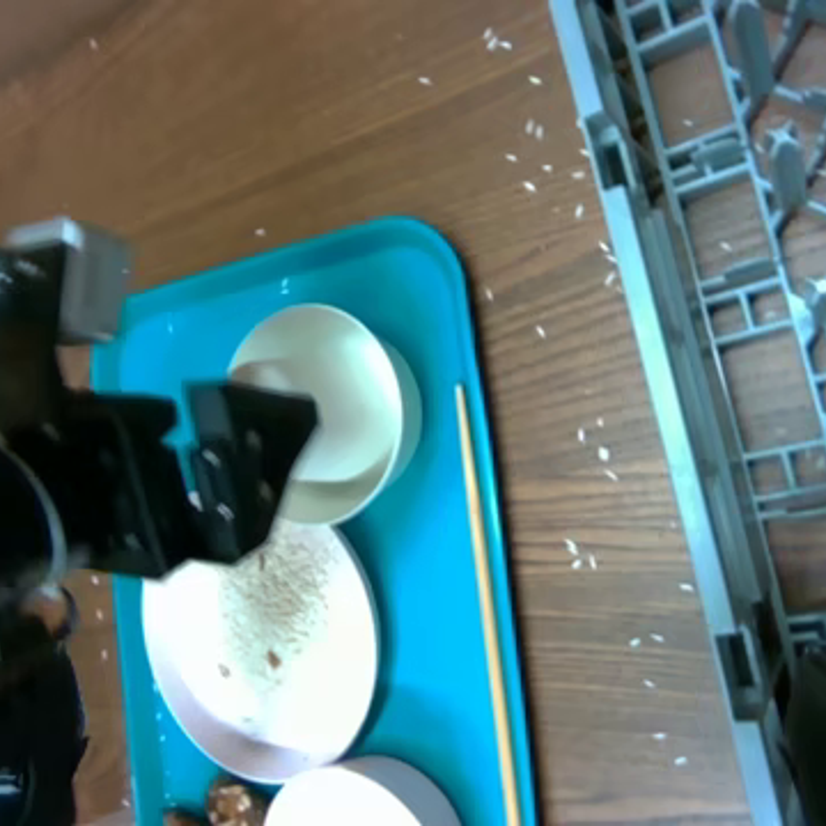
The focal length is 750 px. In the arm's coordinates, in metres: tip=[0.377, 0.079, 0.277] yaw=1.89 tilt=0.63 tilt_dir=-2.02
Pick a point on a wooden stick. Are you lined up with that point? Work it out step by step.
Wooden stick: pixel (466, 439)
Going straight down, the gripper lands at: (676, 509)
Offset right in the picture: about -0.124 m
Offset up in the picture: about 0.017 m
Picture right, in the arm's axes = (cos(yaw), sin(yaw)) = (cos(1.89), sin(1.89)) = (-0.314, 0.949)
Picture up, in the arm's axes = (-sin(yaw), cos(yaw)) = (-0.949, -0.314)
Move = offset right * picture right + offset up * picture up = -0.124 * (-0.314, 0.949) + 0.017 * (-0.949, -0.314) = (0.023, -0.123) m
New position = tip + move = (0.377, 0.079) + (0.023, -0.123) = (0.400, -0.044) m
Distance to move = sqrt(0.023^2 + (-0.123)^2) = 0.125 m
Lined up (within 0.02 m)? 0.125 >= 0.02, so no
